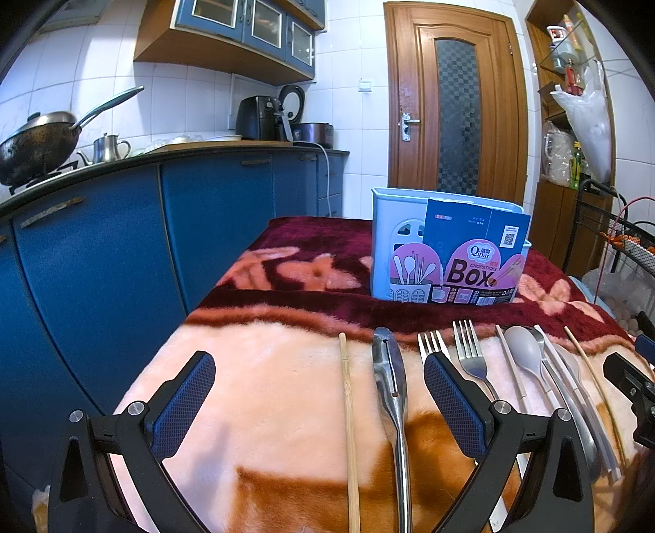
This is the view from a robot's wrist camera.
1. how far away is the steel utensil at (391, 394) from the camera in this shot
About 14.1cm from the camera.
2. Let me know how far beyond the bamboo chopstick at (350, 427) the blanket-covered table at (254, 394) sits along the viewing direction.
Roughly 2.1cm farther from the camera.
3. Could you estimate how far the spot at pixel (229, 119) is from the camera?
The depth is 114.0cm.
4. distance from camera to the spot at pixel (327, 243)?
Approximately 40.1cm.
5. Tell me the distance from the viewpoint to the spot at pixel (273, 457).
Estimated at 11.1cm.
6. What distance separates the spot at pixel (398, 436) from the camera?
About 11.4cm.
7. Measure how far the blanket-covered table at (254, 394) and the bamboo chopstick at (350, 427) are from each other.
Around 6.6cm, point to point.
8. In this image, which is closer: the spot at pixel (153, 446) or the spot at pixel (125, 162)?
The spot at pixel (153, 446) is nearer the lens.
